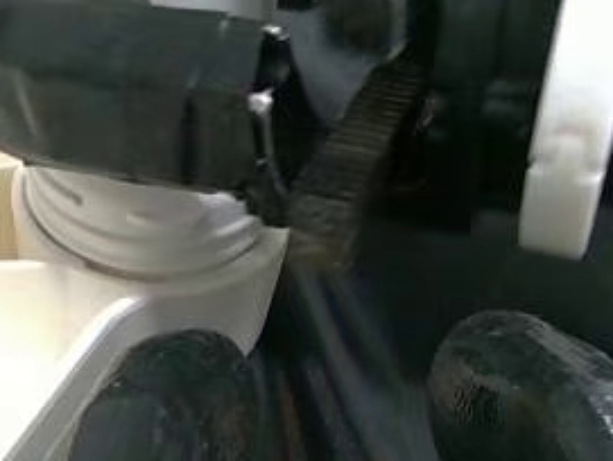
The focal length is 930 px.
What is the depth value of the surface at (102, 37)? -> It's about 4.7 inches away.
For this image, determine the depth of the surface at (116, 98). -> I'd estimate 4.6 inches.
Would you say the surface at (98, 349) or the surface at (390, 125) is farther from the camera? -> Farther: the surface at (98, 349)
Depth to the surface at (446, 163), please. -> About 4.9 inches from the camera.
